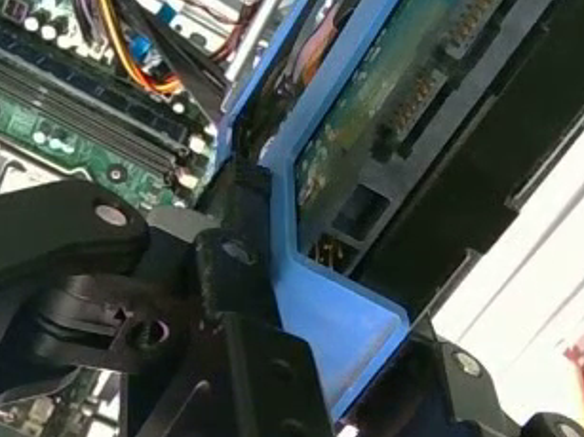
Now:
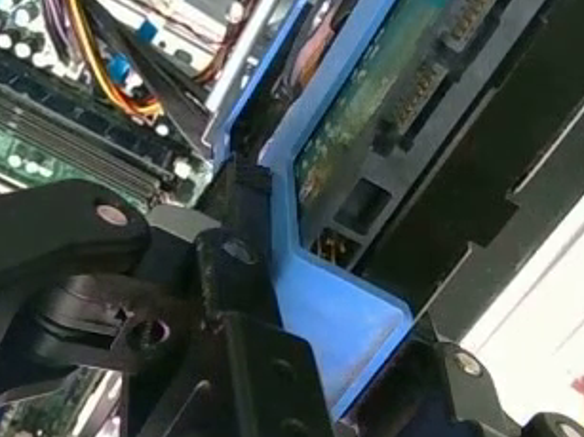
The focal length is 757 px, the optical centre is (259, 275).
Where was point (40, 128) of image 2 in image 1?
[64, 106]
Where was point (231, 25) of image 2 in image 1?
[245, 7]
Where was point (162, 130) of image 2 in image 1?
[178, 107]
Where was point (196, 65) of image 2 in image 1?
[211, 47]
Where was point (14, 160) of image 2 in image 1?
[38, 137]
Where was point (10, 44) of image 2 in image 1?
[37, 27]
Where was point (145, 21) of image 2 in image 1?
[163, 6]
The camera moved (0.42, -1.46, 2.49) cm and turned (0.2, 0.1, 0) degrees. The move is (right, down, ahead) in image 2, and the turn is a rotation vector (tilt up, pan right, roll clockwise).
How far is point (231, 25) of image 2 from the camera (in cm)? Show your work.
Same point in image 1: (245, 7)
Lens distortion: small
With the camera's turn undone = (245, 7) rotated by (-0.2, -0.1, 0) degrees = (244, 10)
Disparity in y = 10 - 25 = -15 px
Pixels from centre = 10 - 275 = -265 px
Depth = (focal length * move down - pixels from centre * move ahead) / disparity = (757 * (-1.46) - (-265) * 2.49) / (-15) = (-1105.22 - (-659.85)) / (-15) = -445.37 / (-15) = 29.7 cm
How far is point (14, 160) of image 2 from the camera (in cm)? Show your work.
Same point in image 1: (38, 137)
Lens distortion: small
With the camera's turn undone = (38, 137) rotated by (-0.2, -0.1, 0) degrees = (37, 140)
Disparity in x = 37 - 14 = 23 px
Pixels from centre = 37 - 259 = -222 px
Depth = (focal length * move right - pixels from centre * move ahead) / disparity = (757 * 0.42 - (-222) * 2.49) / 23 = (317.94 - (-552.78)) / 23 = 870.72 / 23 = 37.9 cm
